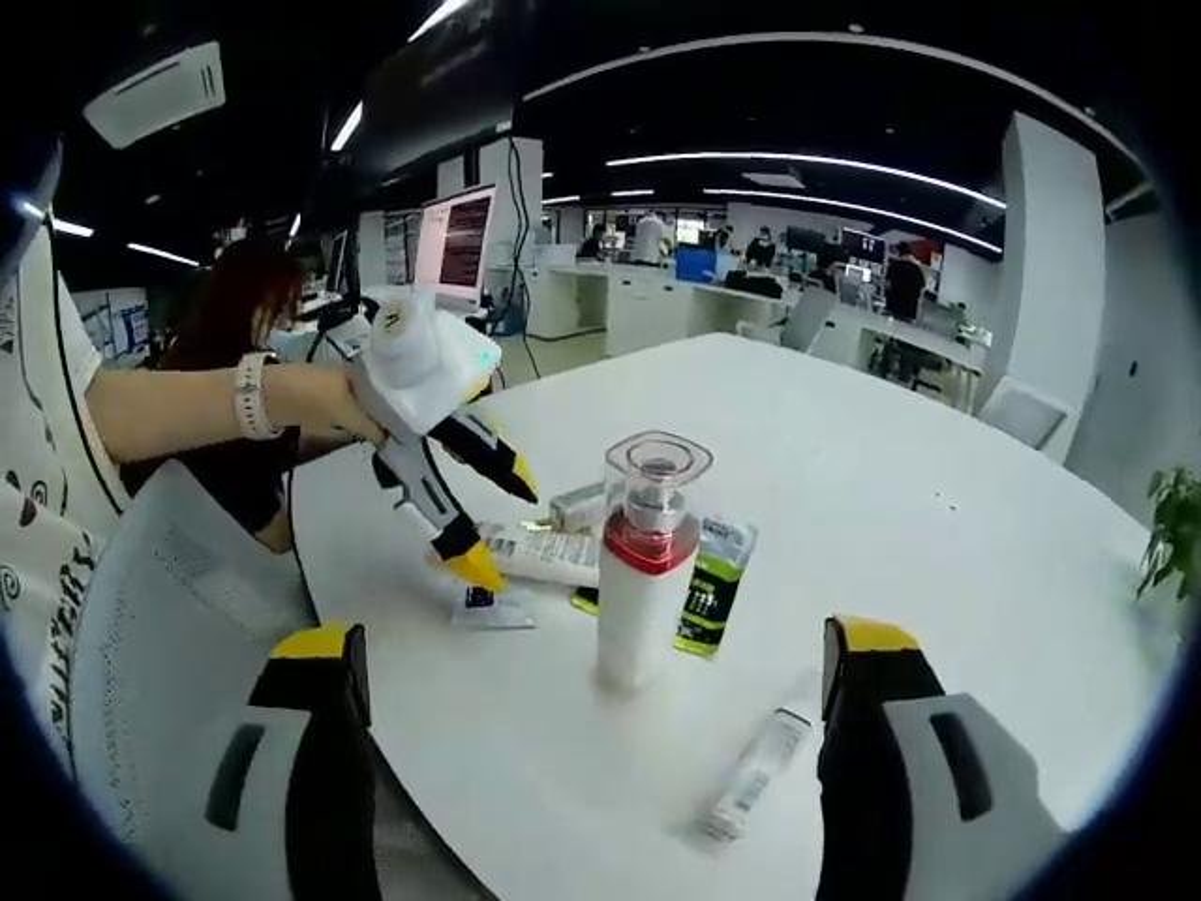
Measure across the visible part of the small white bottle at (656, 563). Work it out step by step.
Physical size ~ 4.3 cm
Edges: (600, 555), (691, 569)
Size in the image = sqrt((691 - 600)**2 + (569 - 555)**2) = 92 px
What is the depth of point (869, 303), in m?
2.599
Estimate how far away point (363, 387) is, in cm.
20.3
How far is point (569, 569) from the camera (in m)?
0.294
